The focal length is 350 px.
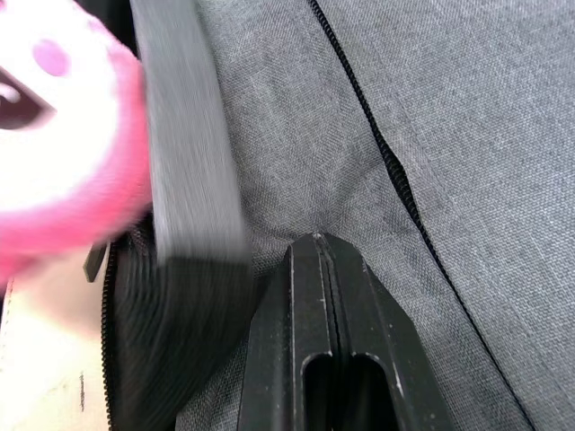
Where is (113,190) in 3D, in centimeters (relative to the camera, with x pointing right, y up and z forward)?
(-3.8, 0.5, 7.7)

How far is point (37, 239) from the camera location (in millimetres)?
75

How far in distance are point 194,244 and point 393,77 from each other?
0.068 metres

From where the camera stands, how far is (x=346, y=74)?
0.099 metres

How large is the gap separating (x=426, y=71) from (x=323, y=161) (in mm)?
35

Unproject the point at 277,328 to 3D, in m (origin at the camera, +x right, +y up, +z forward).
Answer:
(-0.002, -0.020, 0.063)

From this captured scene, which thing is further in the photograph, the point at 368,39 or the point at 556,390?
the point at 368,39

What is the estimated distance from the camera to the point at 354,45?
0.320 ft

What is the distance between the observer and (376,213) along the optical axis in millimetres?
93

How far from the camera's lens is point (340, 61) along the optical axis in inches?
3.93

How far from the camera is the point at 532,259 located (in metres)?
0.077

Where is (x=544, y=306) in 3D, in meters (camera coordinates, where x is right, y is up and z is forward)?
(0.055, -0.019, 0.074)

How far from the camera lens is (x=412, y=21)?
9.0 cm

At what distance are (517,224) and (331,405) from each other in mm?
57

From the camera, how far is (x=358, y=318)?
63 mm

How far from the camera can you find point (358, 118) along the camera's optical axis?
0.316 feet

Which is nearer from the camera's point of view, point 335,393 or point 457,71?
point 335,393

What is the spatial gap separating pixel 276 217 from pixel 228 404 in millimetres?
48

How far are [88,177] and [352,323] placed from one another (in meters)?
0.062

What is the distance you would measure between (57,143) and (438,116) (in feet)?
0.293
